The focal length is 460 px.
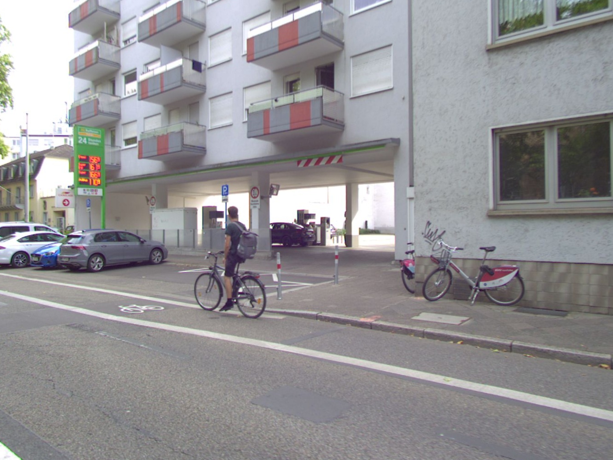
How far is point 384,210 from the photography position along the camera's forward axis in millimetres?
60942

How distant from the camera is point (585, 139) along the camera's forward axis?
33.9 ft

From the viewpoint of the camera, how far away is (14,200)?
57.9m

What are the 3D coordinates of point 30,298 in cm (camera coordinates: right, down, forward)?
(-607, 148, 958)

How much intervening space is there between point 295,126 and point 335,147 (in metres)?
1.53

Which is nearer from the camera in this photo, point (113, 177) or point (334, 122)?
point (334, 122)

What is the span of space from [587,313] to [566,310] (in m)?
0.27

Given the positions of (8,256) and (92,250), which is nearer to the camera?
(92,250)

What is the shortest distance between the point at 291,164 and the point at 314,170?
7.59 feet

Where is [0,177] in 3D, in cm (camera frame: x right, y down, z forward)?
(-4376, -720, 6169)

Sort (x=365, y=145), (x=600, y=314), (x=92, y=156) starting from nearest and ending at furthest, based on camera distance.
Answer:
(x=600, y=314)
(x=365, y=145)
(x=92, y=156)

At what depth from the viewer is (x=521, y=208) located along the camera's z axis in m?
8.15

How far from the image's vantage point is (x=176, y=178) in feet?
72.7

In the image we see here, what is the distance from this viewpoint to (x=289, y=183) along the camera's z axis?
2546cm

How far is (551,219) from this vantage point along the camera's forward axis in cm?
787

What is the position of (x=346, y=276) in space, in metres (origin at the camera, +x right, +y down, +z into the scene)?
(1.11, 1.29, 13.22)

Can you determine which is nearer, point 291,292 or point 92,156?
point 291,292

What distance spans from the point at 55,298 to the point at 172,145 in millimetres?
11344

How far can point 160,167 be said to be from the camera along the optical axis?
74.8 feet

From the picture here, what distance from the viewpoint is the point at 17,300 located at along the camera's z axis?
939 centimetres

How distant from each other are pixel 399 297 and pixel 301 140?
9474mm

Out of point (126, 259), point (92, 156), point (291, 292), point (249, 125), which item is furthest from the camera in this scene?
point (92, 156)

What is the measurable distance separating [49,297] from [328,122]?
390 inches
